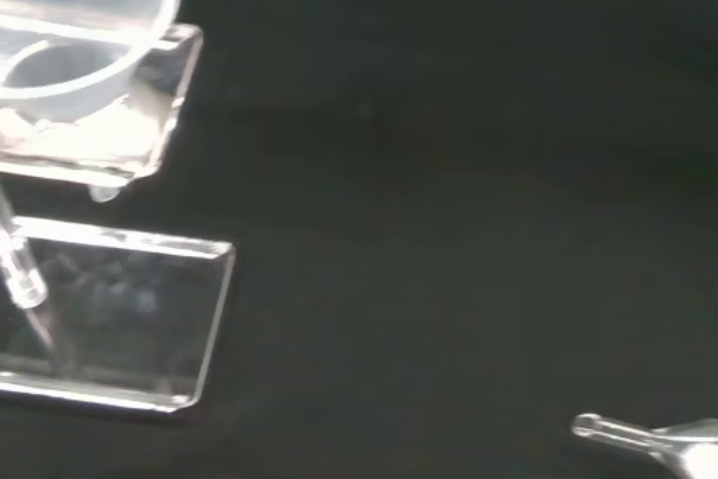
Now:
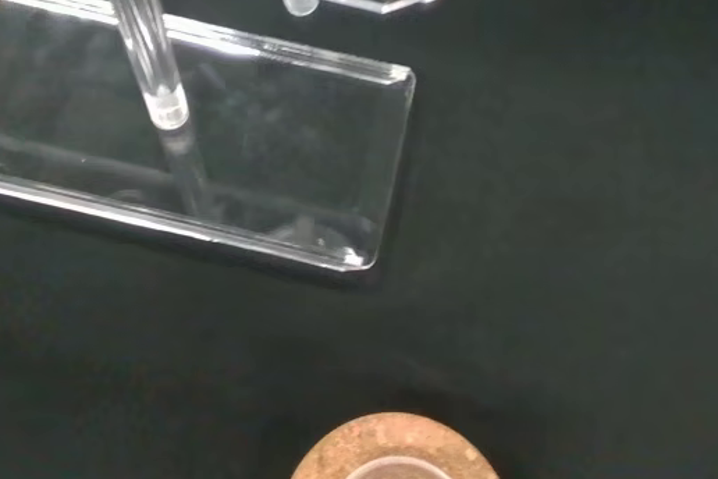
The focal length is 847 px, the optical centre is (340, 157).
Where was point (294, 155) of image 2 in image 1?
[133, 320]
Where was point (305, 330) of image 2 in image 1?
[138, 462]
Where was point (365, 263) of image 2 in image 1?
[188, 401]
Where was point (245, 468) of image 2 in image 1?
out of view
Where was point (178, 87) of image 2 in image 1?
[33, 271]
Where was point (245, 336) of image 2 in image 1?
[87, 472]
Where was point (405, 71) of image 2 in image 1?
[227, 246]
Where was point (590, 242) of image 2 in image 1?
[374, 368]
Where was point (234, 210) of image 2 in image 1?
[88, 370]
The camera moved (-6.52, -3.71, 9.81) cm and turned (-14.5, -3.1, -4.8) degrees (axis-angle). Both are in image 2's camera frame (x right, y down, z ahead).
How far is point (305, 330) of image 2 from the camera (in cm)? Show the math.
In image 1: (138, 462)
Lens distortion: small
Without the rotation = (138, 462) rotated by (14.5, 3.1, 4.8) degrees = (181, 219)
Shift in x = 181 - 305 = -124 px
Pixels from centre = 181 - 340 = -159 px
Depth = (focal length * move right - pixels from centre * move ahead) / shift = (847 * (-6.52) - (-159) * 9.81) / (-124) = (-5522.44 - (-1559.79)) / (-124) = -3962.65 / (-124) = 32.0 cm
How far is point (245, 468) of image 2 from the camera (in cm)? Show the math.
In image 1: out of view, so can't triangulate
Depth by eye ≈ 30.7 cm
